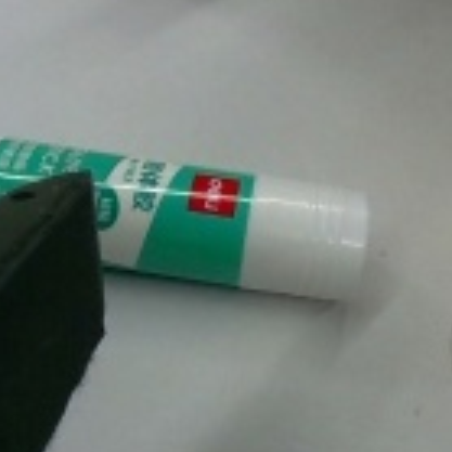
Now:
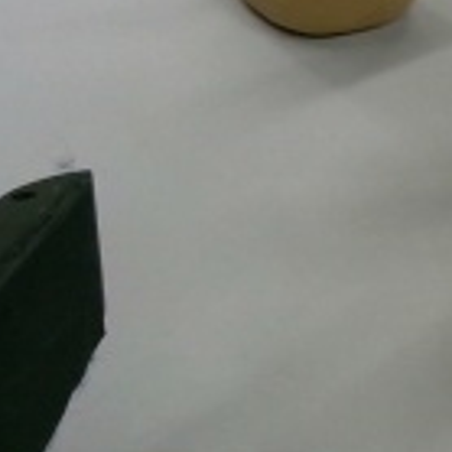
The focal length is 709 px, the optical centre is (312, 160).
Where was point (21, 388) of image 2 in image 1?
on the gripper
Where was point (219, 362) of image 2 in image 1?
hidden
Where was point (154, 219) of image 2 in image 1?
out of view
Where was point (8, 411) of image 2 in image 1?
on the gripper
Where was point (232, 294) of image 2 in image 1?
hidden
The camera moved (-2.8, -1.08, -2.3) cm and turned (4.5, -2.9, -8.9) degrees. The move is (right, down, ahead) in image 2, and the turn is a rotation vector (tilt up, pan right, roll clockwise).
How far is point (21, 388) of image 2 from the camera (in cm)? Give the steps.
Same point in image 1: it moves with the camera, so can't triangulate
Depth ≈ 6.6 cm
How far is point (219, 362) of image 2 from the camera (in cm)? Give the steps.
Same point in image 1: hidden, so can't triangulate
Depth ≈ 17.4 cm
